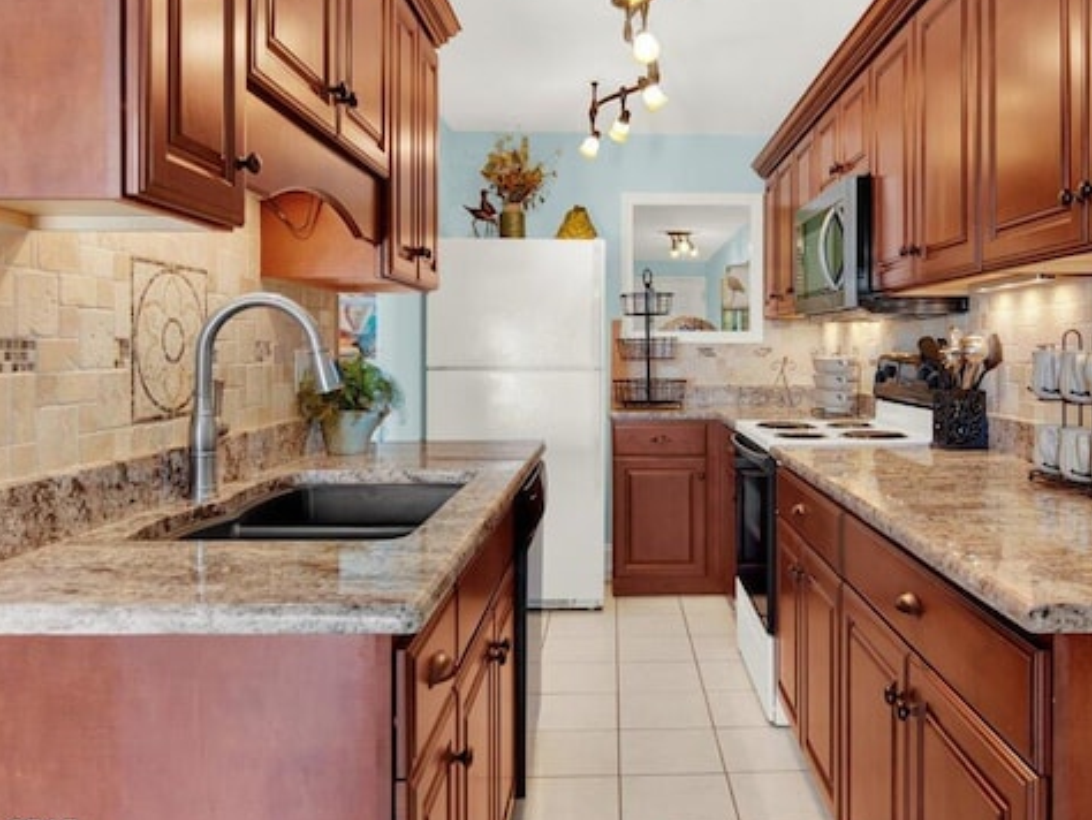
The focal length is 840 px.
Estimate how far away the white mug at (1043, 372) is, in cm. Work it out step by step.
Endpoints: (1043, 346), (1046, 400)
Physical span ≈ 12.5 cm
Span in pixels = √((1046 − 1043)² + (400 − 346)²) = 54 px
Distance from the camera = focal length × physical span ÷ span in pixels = 840 × 12.5 ÷ 54 = 194.4 cm
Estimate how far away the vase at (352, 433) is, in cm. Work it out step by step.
Endpoints: (322, 423), (381, 422)
Physical span ≈ 17.1 cm
Span in pixels = √((381 − 322)² + (423 − 422)²) = 59 px
Distance from the camera = focal length × physical span ÷ span in pixels = 840 × 17.1 ÷ 59 = 243.5 cm
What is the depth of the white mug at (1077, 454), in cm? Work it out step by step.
Endpoints: (1077, 426), (1077, 482)
Physical span ≈ 12.2 cm
Span in pixels = 482 − 426 = 56 px
Distance from the camera = focal length × physical span ÷ span in pixels = 840 × 12.2 ÷ 56 = 183.0 cm
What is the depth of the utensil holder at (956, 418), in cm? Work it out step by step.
Endpoints: (959, 388), (959, 450)
Physical span ≈ 19.0 cm
Span in pixels = 450 − 388 = 62 px
Distance from the camera = focal length × physical span ÷ span in pixels = 840 × 19.0 ÷ 62 = 257.4 cm
